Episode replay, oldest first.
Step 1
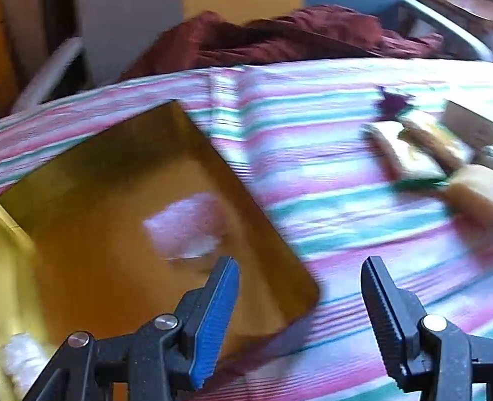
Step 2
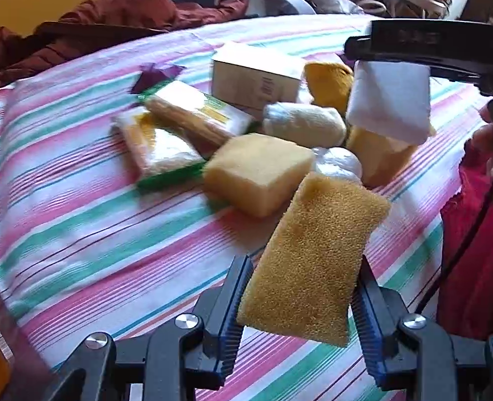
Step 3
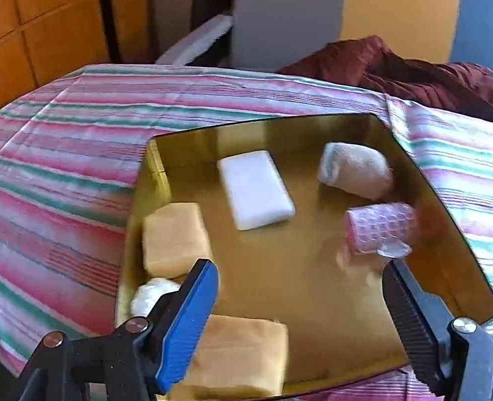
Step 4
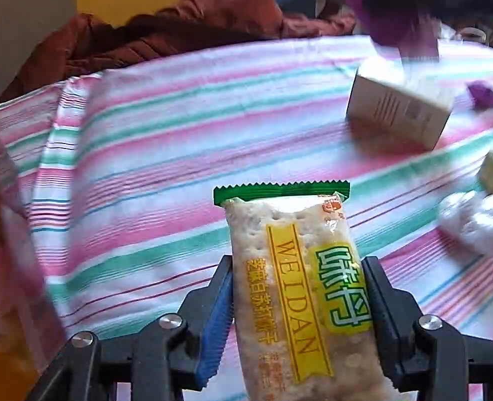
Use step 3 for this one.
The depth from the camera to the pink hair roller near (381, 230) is 25.1 cm.
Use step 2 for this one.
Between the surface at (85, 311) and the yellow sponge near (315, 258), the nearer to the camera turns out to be the yellow sponge near (315, 258).
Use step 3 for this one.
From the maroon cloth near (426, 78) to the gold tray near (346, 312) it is 54.9 cm.
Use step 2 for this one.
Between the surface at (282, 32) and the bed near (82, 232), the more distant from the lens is the surface at (282, 32).
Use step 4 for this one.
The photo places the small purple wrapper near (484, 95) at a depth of 29.5 cm.
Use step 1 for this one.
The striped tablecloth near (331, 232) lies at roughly 26.6 cm from the camera.
